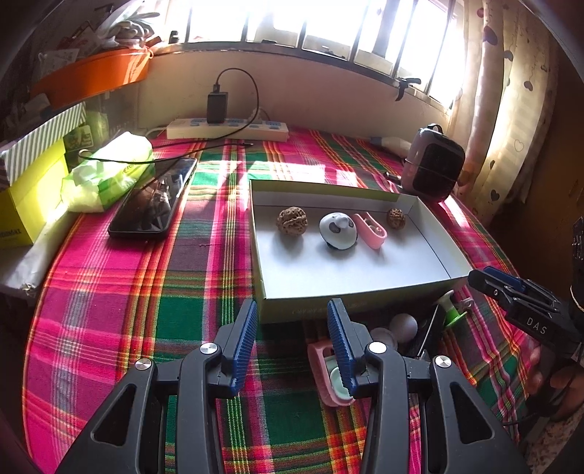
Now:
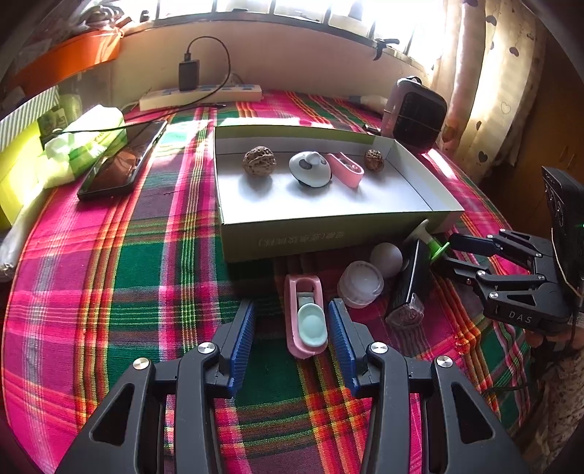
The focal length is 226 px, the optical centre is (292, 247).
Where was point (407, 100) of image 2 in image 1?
[428, 152]
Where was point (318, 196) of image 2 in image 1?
[344, 260]
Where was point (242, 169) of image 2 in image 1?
[276, 227]
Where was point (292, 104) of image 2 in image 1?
[317, 146]
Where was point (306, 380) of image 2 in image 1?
[329, 424]
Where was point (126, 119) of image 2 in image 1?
[154, 148]
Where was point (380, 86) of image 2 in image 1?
[401, 127]
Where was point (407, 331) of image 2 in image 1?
hidden
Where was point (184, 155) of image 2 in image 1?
[217, 202]
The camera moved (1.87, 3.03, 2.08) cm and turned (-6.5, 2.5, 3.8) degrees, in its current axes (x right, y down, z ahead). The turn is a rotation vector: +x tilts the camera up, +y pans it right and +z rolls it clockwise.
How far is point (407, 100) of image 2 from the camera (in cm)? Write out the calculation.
In image 1: (428, 152)
Lens distortion: too large to triangulate
Depth by eye: about 28.1 cm
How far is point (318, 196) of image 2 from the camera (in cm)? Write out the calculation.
In image 1: (344, 260)
Lens distortion: small
Without the rotation = (344, 260) rotated by (6.5, -2.5, -3.8) degrees = (334, 231)
Shift in y = 231 - 196 = 35 px
Pixels from centre = 231 - 247 = -16 px
Depth = (focal length * move down - pixels from centre * move ahead) / shift = (226 * 3.03 - (-16) * 2.08) / 35 = (684.78 - (-33.28)) / 35 = 718.06 / 35 = 20.5 cm
